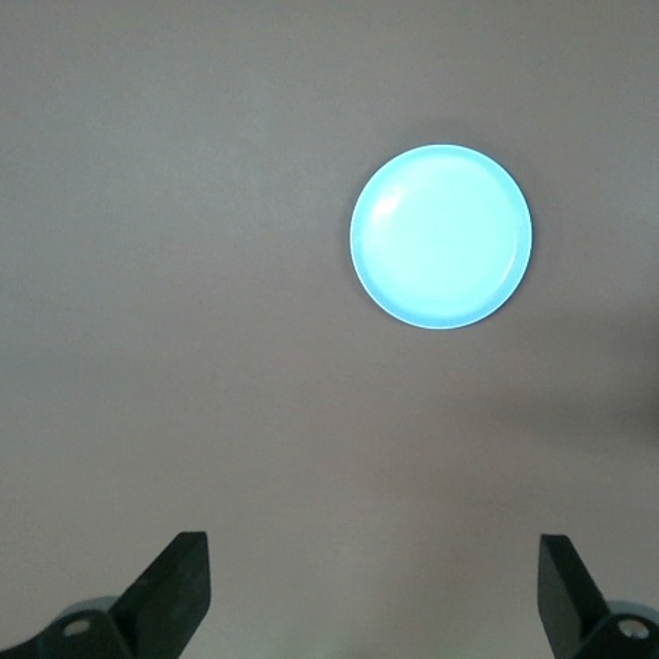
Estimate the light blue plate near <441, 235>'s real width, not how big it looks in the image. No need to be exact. 18cm
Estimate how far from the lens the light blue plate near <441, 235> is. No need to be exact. Roughly 58cm.
